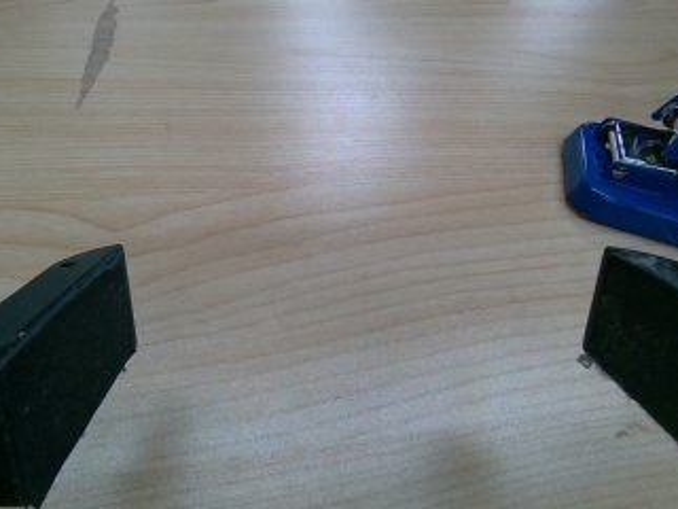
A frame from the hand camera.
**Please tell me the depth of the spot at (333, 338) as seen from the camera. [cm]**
12.3

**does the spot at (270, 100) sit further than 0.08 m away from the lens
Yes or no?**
yes

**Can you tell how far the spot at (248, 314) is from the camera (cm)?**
12.4

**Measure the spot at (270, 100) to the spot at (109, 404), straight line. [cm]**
13.4

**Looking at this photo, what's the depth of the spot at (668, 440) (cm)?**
11.8

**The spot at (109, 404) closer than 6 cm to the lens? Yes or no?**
no

